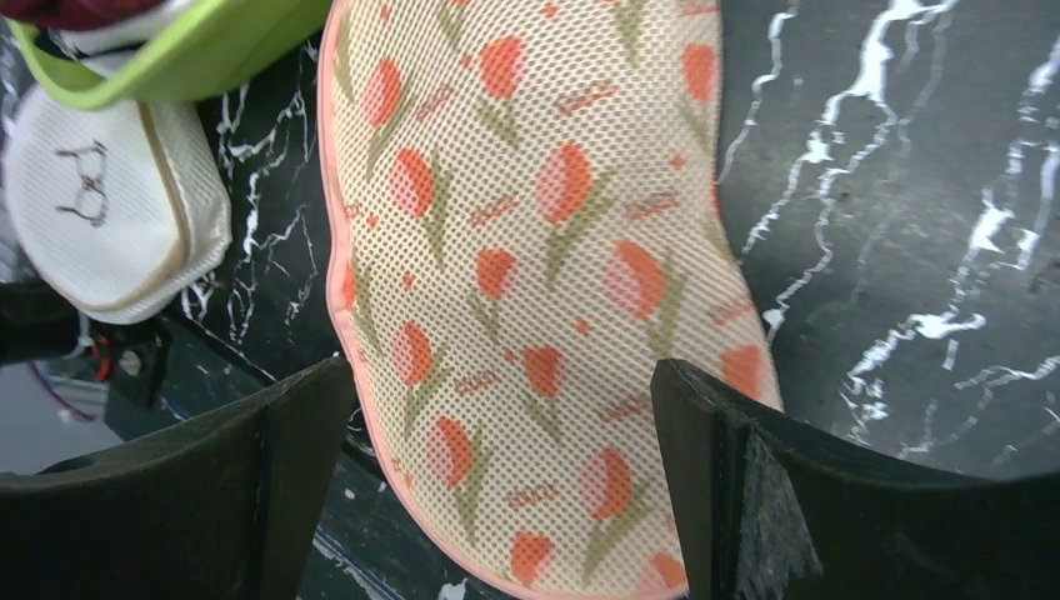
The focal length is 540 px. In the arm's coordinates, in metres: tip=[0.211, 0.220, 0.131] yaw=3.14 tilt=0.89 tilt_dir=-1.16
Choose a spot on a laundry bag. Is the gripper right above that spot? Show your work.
Laundry bag: pixel (535, 271)
Spot straight below the gripper: (580, 337)
Gap right in the image ≈ -0.018 m
Gap up in the image ≈ 0.025 m
Image right, in the arm's axes = (cos(yaw), sin(yaw)) = (cos(3.14), sin(3.14)) = (-1.000, 0.002)
Image up, in the arm's axes = (-sin(yaw), cos(yaw)) = (-0.002, -1.000)
Move = gap right × image right + gap up × image up = -0.018 × (-1.000, 0.002) + 0.025 × (-0.002, -1.000) = (0.018, -0.025) m
Goal = tip + move = (0.211, 0.220) + (0.018, -0.025) = (0.229, 0.195) m
Distance to move = √(0.018² + (-0.025)²) = 0.031 m
Lined up (within 0.02 m)? 0.031 ≥ 0.02, so no
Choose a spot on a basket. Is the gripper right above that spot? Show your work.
Basket: pixel (230, 36)
Spot straight below the gripper: (580, 337)
Gap right in the image ≈ -0.177 m
Gap up in the image ≈ 0.138 m
Image right, in the arm's axes = (cos(yaw), sin(yaw)) = (cos(3.14), sin(3.14)) = (-1.000, 0.002)
Image up, in the arm's axes = (-sin(yaw), cos(yaw)) = (-0.002, -1.000)
Move = gap right × image right + gap up × image up = -0.177 × (-1.000, 0.002) + 0.138 × (-0.002, -1.000) = (0.177, -0.138) m
Goal = tip + move = (0.211, 0.220) + (0.177, -0.138) = (0.388, 0.082) m
Distance to move = √(0.177² + (-0.138)²) = 0.224 m
Lined up (within 0.02 m)? 0.224 ≥ 0.02, so no
